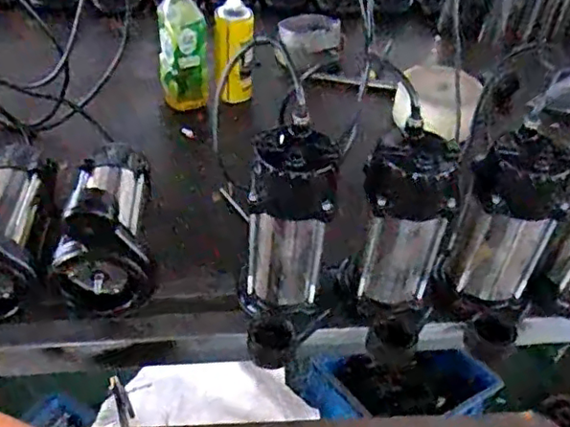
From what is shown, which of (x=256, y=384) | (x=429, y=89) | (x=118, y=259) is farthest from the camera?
(x=256, y=384)

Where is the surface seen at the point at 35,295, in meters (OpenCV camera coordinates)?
(-0.289, 0.095, 0.701)

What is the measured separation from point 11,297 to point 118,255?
0.148m

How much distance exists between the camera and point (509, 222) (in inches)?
25.56

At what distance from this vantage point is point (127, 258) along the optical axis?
2.190 feet

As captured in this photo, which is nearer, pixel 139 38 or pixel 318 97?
pixel 318 97

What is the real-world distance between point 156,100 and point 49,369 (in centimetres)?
55.5

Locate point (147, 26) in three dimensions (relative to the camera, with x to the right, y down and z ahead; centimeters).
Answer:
(-30.4, -41.2, 132.9)

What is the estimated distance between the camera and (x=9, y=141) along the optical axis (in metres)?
0.988

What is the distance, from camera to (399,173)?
60.4 cm

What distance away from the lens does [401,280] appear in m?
0.699

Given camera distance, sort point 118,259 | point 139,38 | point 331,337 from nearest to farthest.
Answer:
1. point 118,259
2. point 331,337
3. point 139,38

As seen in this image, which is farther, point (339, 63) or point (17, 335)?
point (339, 63)

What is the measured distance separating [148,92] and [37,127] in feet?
0.712

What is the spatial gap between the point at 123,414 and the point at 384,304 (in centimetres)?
31.6

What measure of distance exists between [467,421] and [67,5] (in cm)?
113.2

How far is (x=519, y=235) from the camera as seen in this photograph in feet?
2.173

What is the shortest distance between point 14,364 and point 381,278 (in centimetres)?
43.2

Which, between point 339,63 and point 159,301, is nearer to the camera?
point 159,301

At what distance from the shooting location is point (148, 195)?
31.78 inches

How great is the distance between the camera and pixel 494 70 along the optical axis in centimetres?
139.8

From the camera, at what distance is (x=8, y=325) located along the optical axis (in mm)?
701

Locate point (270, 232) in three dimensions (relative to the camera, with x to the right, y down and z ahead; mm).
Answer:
(-16, 21, 679)
